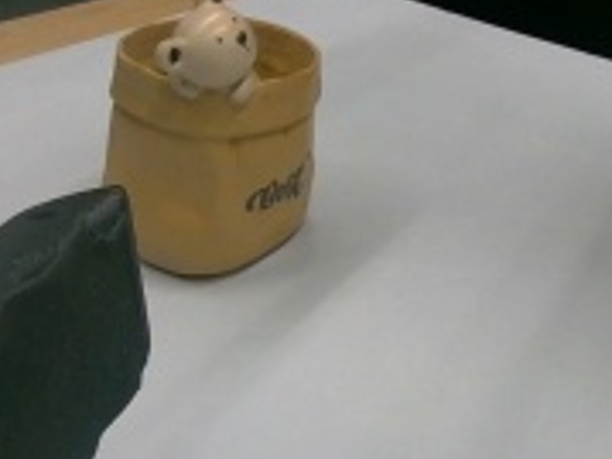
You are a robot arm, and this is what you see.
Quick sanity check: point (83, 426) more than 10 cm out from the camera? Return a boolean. false
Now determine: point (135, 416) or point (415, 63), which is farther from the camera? point (415, 63)
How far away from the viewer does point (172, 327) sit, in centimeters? 27.6
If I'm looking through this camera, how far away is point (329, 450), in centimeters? 23.2
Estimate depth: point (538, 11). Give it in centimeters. 88.3
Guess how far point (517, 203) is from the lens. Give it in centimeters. 36.3
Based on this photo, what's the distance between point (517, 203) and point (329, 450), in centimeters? 18.3
